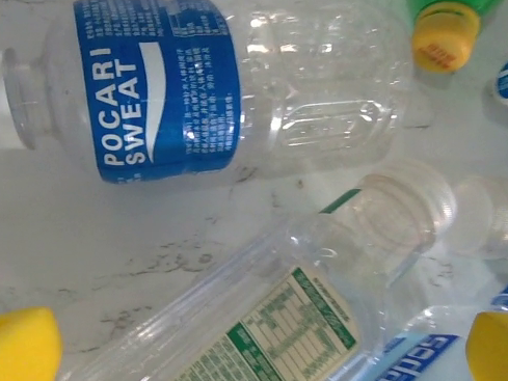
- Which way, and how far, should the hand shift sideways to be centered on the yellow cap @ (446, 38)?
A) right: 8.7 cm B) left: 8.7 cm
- A) right: 8.7 cm
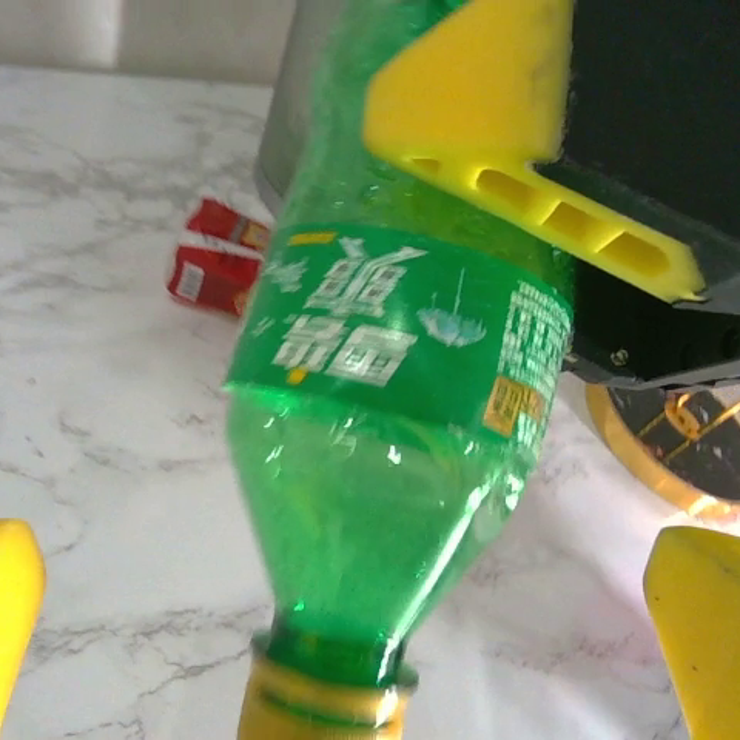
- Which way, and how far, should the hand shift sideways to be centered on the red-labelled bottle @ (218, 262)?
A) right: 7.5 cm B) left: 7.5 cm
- B) left: 7.5 cm
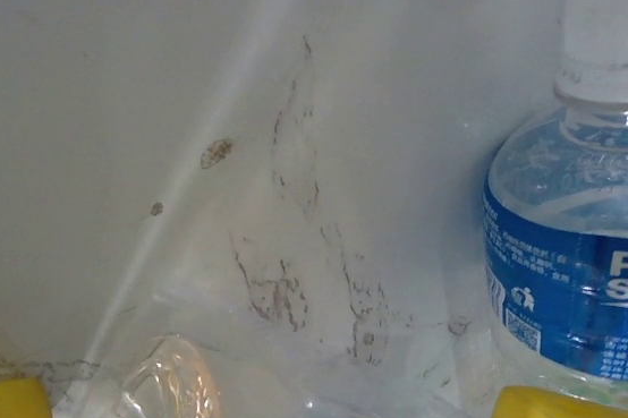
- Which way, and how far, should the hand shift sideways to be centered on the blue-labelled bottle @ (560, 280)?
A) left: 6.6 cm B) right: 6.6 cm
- B) right: 6.6 cm
